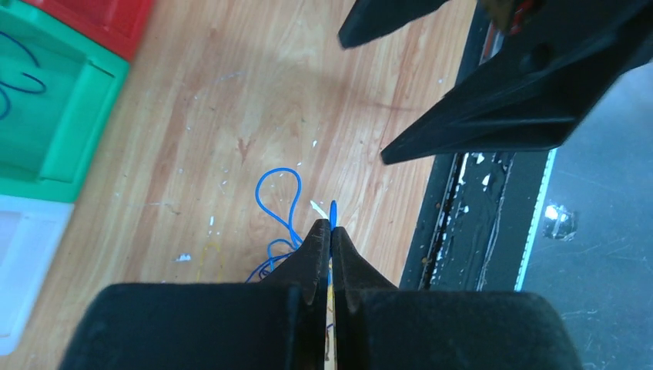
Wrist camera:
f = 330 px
**Guess how far the spot at (31, 191) is from the lens. Report lengths in mm. Answer in a sentence.**
Measured from the camera, the spot at (31, 191) is 231 millimeters away.

**What's the camera depth reading for the spot at (507, 112)? Report lengths in mm. Answer in a sentence.**
The depth of the spot at (507, 112) is 133 millimeters.

**Which one is more distant from the lens: the spot at (531, 331) or the spot at (530, 121)? Answer in a sentence.**
Checking the spot at (531, 331) against the spot at (530, 121), the farther from the camera turns out to be the spot at (530, 121).

**So how far away from us is the spot at (216, 44) in this picture? Report lengths in mm. Answer in a sentence.**
The distance between the lens and the spot at (216, 44) is 312 millimeters.

**Depth-wise, the spot at (514, 55) or the spot at (285, 124): which comes first? Answer in a sentence.**
In the depth comparison of the spot at (514, 55) and the spot at (285, 124), the closer one is the spot at (514, 55).

